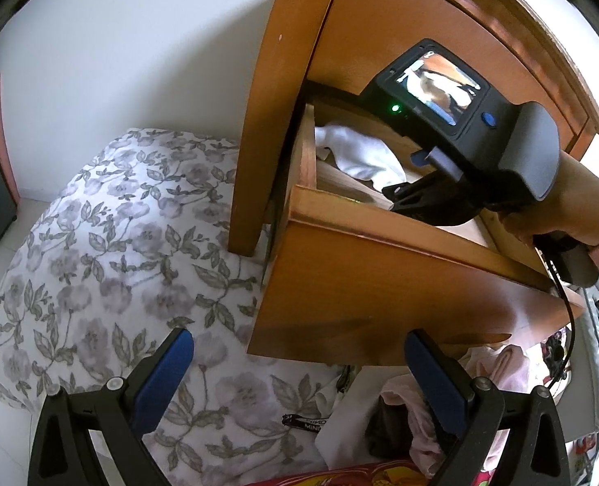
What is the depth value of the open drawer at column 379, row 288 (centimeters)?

Roughly 10.2 centimetres

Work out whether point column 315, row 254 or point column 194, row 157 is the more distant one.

Point column 194, row 157

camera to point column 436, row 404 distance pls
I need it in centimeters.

Roughly 7.0 centimetres

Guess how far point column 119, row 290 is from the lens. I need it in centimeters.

Roughly 28.4 centimetres

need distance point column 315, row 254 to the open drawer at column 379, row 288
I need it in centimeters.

Roughly 3.6 centimetres

